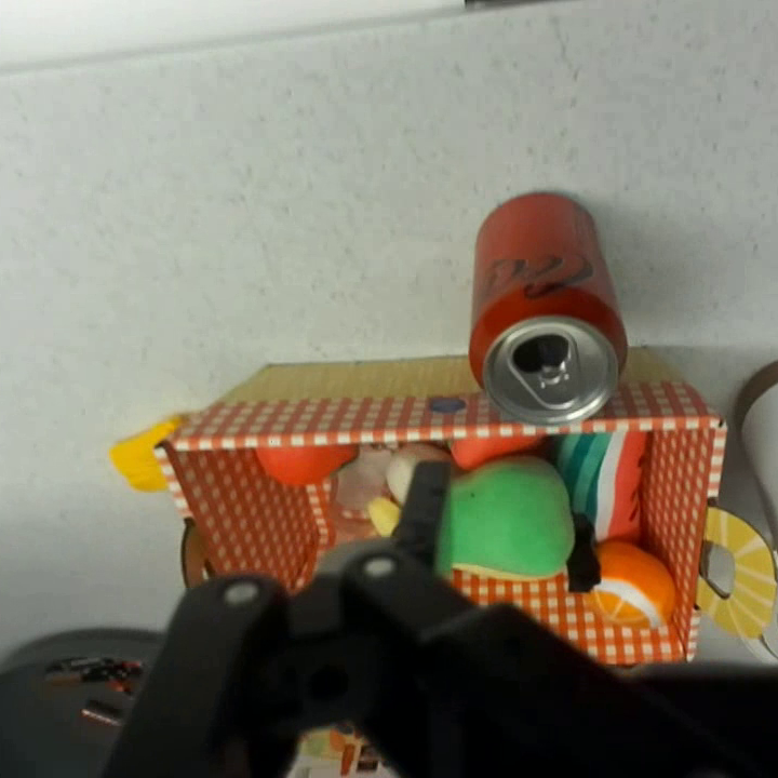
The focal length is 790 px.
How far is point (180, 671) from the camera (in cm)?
9.4
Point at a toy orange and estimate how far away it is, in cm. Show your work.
Pixel: (629, 598)
Endpoints: (624, 625), (641, 550)
Size in pixels = √((641 - 624)² + (625 - 550)²) = 77 px
Actual size ≈ 4.3 cm
Distance from the camera = focal length × actual size / size in pixels = 790 × 4.3 / 77 = 44.1 cm
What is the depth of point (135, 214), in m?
0.401
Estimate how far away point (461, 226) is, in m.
0.406
